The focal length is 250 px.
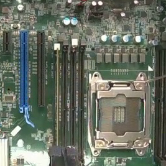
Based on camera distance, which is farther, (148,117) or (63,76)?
(148,117)

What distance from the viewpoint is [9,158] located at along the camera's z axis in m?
0.30

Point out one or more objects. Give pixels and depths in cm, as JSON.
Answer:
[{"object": "ram", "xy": [57, 98], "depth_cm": 30.1}, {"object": "CPU socket", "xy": [119, 111], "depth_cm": 31.3}, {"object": "motherboard", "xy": [35, 124], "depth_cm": 30.0}]

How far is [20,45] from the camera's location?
28.1cm

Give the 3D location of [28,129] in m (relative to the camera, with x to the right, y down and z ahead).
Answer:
(-0.068, 0.058, 0.299)

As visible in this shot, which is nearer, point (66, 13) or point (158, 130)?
point (66, 13)

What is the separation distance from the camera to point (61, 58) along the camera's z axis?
11.73 inches

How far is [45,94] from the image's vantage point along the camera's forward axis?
300 millimetres

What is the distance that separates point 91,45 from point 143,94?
0.288ft

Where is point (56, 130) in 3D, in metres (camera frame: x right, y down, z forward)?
(-0.032, 0.058, 0.302)

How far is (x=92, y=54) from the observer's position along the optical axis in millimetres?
306

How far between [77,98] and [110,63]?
0.06 metres

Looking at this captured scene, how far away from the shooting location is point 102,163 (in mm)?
317

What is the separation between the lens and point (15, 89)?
0.965 ft

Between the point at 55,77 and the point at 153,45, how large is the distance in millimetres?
126

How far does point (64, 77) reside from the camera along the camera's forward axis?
0.971ft

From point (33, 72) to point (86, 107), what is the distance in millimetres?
78
